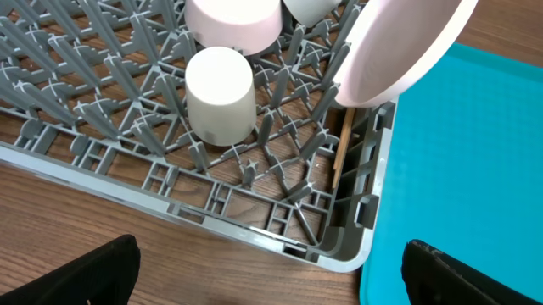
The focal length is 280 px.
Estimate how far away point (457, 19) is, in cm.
20.1
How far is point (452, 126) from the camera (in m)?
0.384
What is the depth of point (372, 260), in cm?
32.0
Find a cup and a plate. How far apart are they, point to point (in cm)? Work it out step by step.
Cup: at (219, 93), depth ≈ 22.9 cm
Plate: at (399, 42), depth ≈ 29.9 cm
Offset across the image ≈ 19.6 cm
Depth offset = 29.9 - 22.9 = 7.0 cm
Straight-line distance = sqrt(offset across the image^2 + depth offset^2) = sqrt(19.6^2 + 7.0^2) = 20.8 cm
